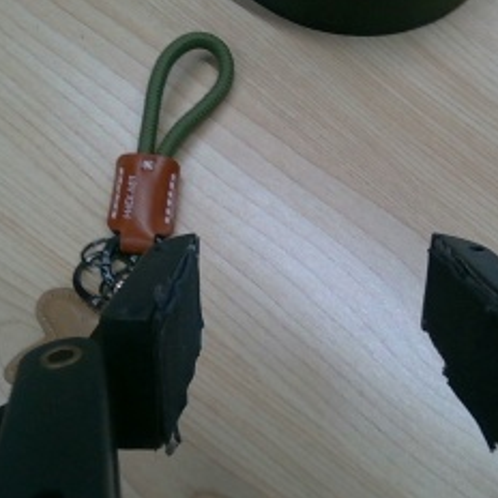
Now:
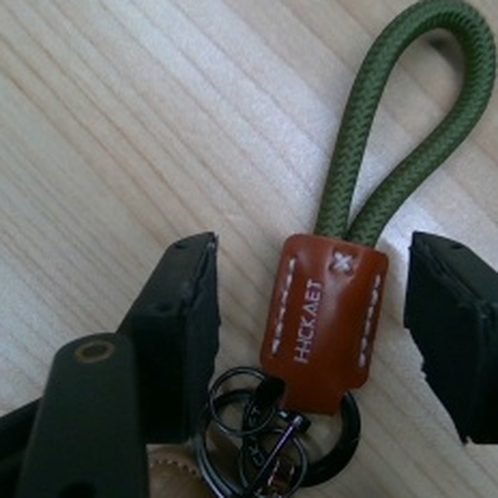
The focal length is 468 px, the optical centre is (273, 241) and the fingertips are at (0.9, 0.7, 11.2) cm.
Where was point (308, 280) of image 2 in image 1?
[129, 175]
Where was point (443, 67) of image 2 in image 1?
[210, 70]
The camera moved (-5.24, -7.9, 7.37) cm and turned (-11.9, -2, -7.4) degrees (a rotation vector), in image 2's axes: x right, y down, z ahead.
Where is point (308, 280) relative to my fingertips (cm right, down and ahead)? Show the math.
Match in image 1: (129, 175)
Lens distortion: small
Corrected for the turn = (129, 175) rotated by (11.9, 2, 7.4) degrees = (156, 55)
Parallax in y = 55 - 280 = -225 px
Pixels from centre = 55 - 241 = -186 px
Depth = (focal length * move down - pixels from centre * move ahead) / parallax = (468 * (-7.9) - (-186) * 7.37) / (-225) = (-3697.2 - (-1370.82)) / (-225) = -2326.38 / (-225) = 10.3 cm
Right of the camera = (x - centre x) * depth / focal length = (308 - 273) * 10.3 / 468 = 0.8 cm
Down from the camera = (y - centre y) * depth / focal length = (280 - 241) * 10.3 / 468 = 0.9 cm
Offset = (right, down, depth) - fingertips = (0.8, 0.9, 10.3) - (0.9, 0.7, 11.2) = (-0.1, 0.2, -0.9) cm
Is that point where the fingertips would close? yes
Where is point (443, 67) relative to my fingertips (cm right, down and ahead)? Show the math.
Match in image 1: (210, 70)
Lens distortion: small
Corrected for the turn = (210, 70) rotated by (11.9, 2, 7.4) degrees = (252, -57)
Parallax in x = 252 - 443 = -191 px
Pixels from centre = 252 - 273 = -21 px
Depth = (focal length * move right - pixels from centre * move ahead) / parallax = (468 * (-5.24) - (-21) * 7.37) / (-191) = (-2452.32 - (-154.77)) / (-191) = -2297.55 / (-191) = 12.0 cm
Right of the camera = (x - centre x) * depth / focal length = (443 - 273) * 12.0 / 468 = 4.4 cm
Down from the camera = (y - centre y) * depth / focal length = (67 - 241) * 12.0 / 468 = -4.5 cm
Offset = (right, down, depth) - fingertips = (4.4, -4.5, 12.0) - (0.9, 0.7, 11.2) = (3.5, -5.2, 0.8) cm
Is that point where the fingertips would close? no
